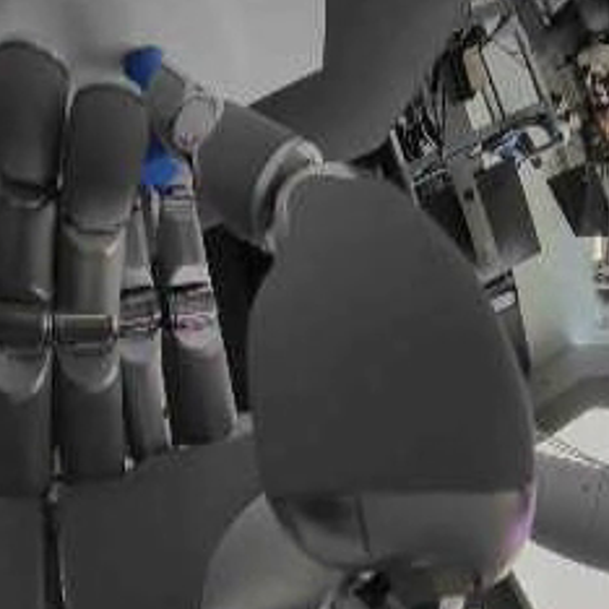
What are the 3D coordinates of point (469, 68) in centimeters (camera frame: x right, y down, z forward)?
(64.4, -66.1, 112.0)

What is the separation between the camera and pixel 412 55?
251 mm

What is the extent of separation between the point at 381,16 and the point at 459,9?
0.07m

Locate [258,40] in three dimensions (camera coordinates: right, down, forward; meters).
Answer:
(-0.018, -0.099, 0.144)

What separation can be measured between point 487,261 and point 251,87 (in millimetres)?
1225

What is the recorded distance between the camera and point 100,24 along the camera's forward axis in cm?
8.4

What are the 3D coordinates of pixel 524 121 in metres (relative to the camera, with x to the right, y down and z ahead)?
(0.770, -0.457, 1.018)

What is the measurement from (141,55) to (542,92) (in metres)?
1.35

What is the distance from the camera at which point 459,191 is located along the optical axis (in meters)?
1.20

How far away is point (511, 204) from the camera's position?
1.18 m

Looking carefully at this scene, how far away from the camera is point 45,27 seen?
70 millimetres

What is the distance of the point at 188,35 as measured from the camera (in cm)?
11.4

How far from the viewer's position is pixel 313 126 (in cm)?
32.2

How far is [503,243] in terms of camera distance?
1.21 metres

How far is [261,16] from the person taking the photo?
12.8 centimetres
